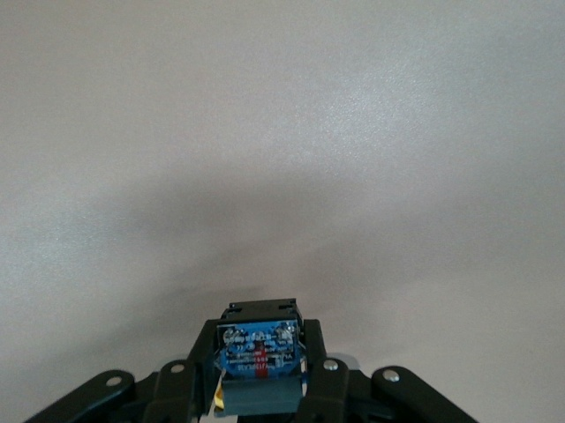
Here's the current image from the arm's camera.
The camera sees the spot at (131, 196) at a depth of 20 centimetres.
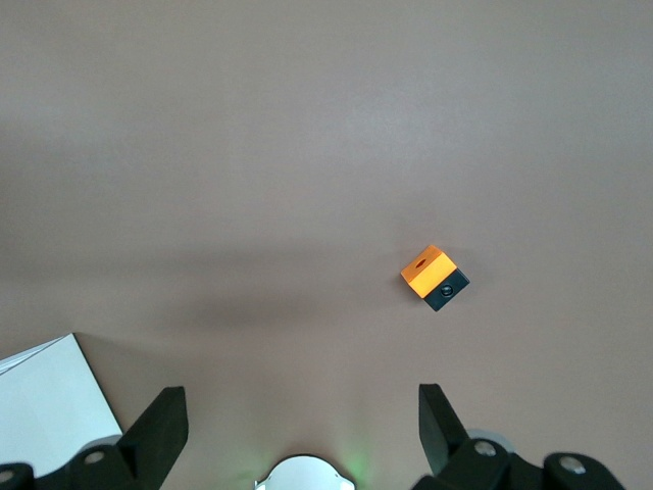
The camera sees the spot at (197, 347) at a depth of 70 centimetres.
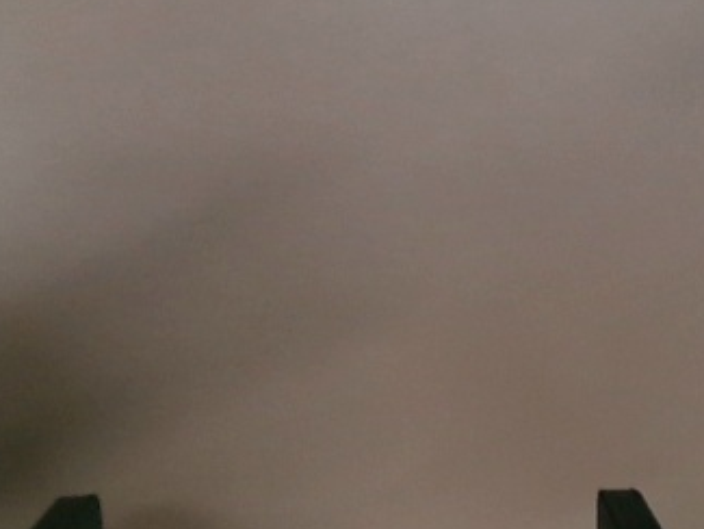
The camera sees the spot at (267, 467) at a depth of 55 centimetres.
